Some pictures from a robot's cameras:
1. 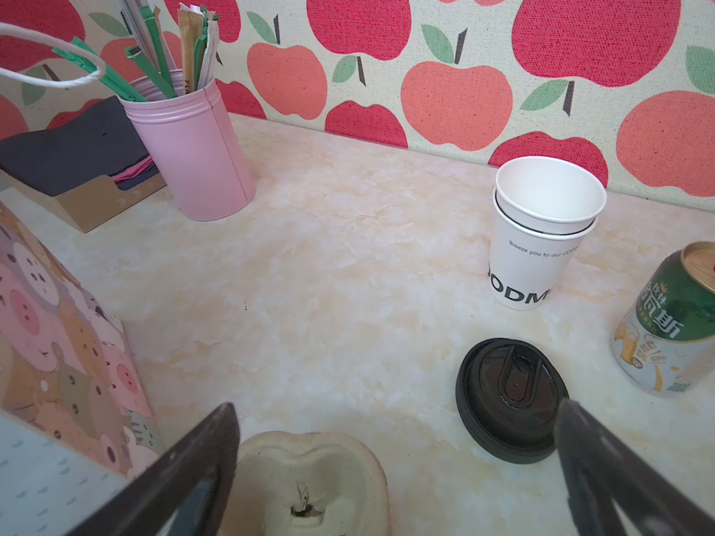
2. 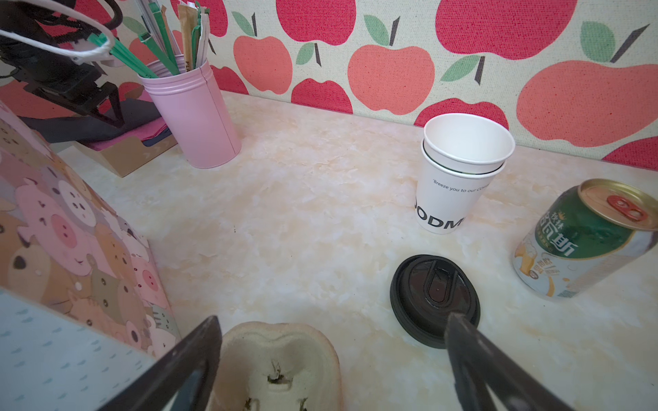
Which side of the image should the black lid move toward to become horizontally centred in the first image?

Left.

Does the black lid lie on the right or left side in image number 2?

Right.

